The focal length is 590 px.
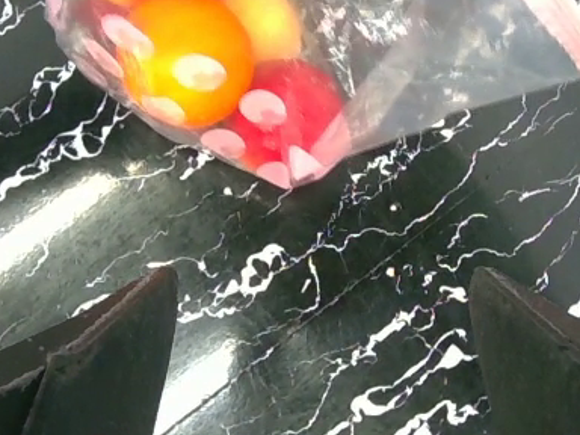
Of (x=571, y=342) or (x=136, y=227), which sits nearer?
(x=571, y=342)

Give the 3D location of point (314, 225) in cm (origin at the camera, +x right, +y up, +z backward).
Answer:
(1.9, -0.6, -44.8)

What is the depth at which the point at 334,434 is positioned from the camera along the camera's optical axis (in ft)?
1.43

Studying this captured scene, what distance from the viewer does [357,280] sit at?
0.45 metres

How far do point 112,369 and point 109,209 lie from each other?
0.35m

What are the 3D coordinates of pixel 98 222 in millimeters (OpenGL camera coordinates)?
(-138, -4, -440)

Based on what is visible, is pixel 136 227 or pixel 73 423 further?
pixel 136 227

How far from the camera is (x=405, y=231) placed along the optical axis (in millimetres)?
451

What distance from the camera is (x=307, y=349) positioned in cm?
44.0

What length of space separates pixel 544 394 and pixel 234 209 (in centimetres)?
35.8

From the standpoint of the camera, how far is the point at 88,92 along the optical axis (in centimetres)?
44.7

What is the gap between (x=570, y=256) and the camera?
457mm

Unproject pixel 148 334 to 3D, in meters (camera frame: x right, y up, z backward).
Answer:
(-0.030, -0.025, -0.128)

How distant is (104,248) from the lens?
0.44 metres

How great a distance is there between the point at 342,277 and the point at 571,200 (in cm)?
19.6

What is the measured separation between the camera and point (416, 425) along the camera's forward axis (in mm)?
440

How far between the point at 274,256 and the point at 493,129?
0.20 meters

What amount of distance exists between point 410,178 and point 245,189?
0.13 meters

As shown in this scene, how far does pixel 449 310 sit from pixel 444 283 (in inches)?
0.83

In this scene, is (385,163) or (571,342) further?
(385,163)

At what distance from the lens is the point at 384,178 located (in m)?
0.45
